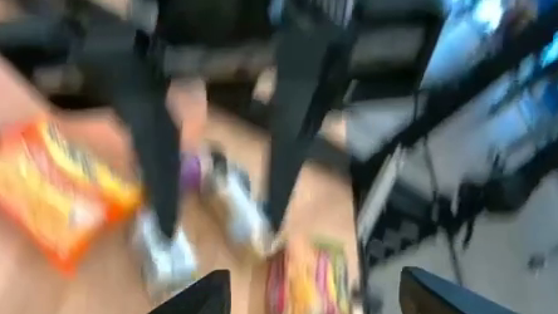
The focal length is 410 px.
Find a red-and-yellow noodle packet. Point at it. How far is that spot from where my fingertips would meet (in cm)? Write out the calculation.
Where the fingertips would meet: pixel (312, 281), depth ≈ 11.0 cm
Red-and-yellow noodle packet: pixel (52, 186), depth ≈ 36.1 cm
Ahead = object depth - fingertip depth = 36.1 - 11.0 = 25.1 cm
Right of the fingertips ≈ -20.8 cm
Down from the fingertips ≈ -4.0 cm
Total distance = √(ahead² + right² + down²) = √(25.1² + (-20.8)² + (-4.0)²) = 32.8 cm
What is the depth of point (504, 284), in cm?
285.9
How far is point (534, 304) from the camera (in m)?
2.976
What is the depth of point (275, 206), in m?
0.150
